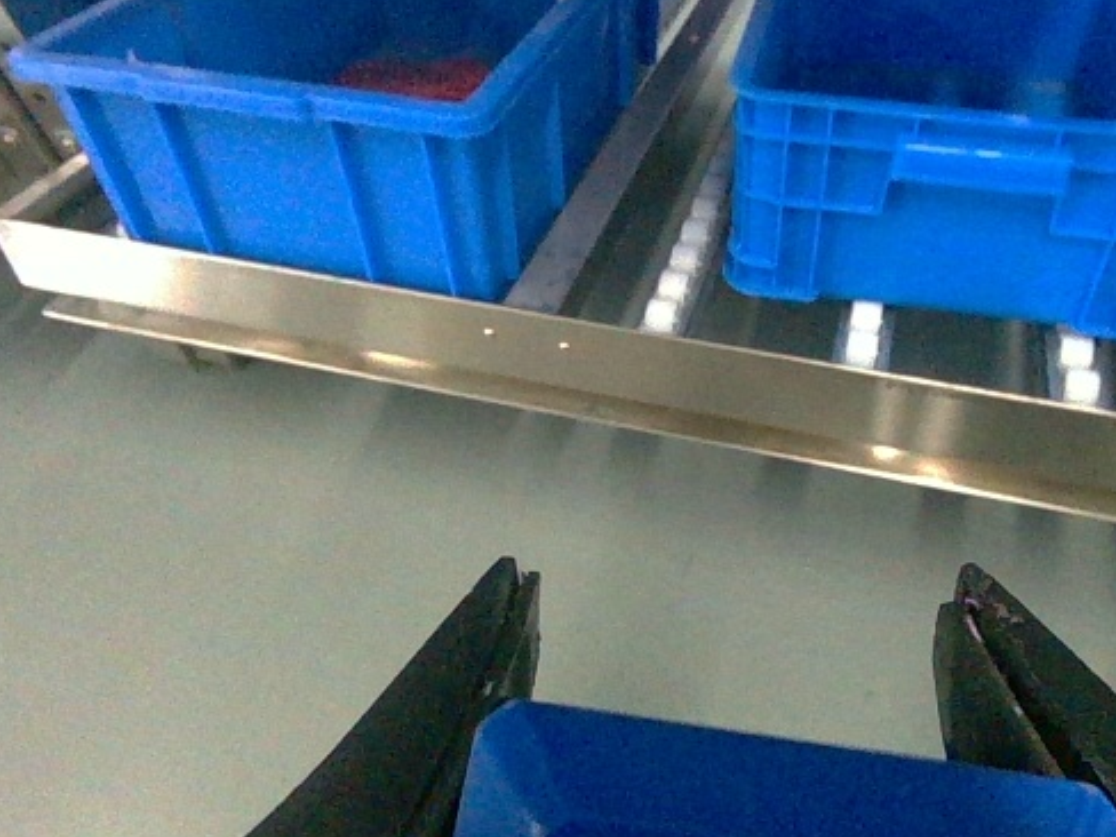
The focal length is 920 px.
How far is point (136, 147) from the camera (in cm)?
62.9
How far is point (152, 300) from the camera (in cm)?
69.8
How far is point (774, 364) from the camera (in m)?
0.577
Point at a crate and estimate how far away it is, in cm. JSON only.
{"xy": [1069, 62], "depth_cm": 90.1}
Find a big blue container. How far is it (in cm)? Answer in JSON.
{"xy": [582, 796], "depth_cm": 6.2}
